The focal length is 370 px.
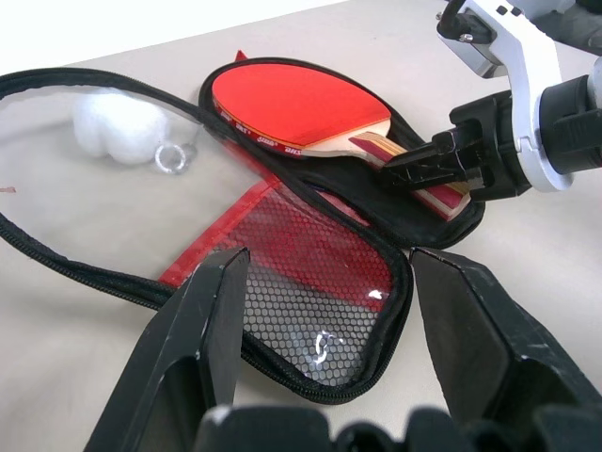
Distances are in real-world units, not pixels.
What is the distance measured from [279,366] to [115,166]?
18.6 cm

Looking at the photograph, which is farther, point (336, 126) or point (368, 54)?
point (368, 54)

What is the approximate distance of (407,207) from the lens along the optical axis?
268mm

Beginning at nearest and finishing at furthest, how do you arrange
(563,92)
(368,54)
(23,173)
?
(563,92) → (23,173) → (368,54)

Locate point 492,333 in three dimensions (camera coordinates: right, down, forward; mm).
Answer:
(33, 19, 65)

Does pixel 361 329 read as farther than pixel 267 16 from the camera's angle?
No

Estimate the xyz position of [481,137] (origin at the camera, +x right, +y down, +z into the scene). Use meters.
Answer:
(0.102, -0.051, 0.210)

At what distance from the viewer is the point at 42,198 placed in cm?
23.6

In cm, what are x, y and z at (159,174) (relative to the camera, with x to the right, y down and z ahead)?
(-10.0, -3.7, 26.3)

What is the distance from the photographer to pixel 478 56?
215mm

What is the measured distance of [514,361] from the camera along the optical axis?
0.200 ft

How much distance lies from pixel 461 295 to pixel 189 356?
0.053m

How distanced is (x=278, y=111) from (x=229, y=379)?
10.77 inches

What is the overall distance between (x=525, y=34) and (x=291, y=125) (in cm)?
16.9

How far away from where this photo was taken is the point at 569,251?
0.843ft

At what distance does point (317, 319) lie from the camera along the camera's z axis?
0.199 metres

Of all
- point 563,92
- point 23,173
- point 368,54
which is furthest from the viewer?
point 368,54

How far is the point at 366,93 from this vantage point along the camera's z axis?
14.13 inches

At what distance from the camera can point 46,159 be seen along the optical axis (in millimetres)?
259

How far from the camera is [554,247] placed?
0.847 feet

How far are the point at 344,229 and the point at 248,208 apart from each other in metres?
0.064

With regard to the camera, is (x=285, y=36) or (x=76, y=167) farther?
(x=285, y=36)

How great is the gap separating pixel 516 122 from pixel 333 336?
0.147 metres
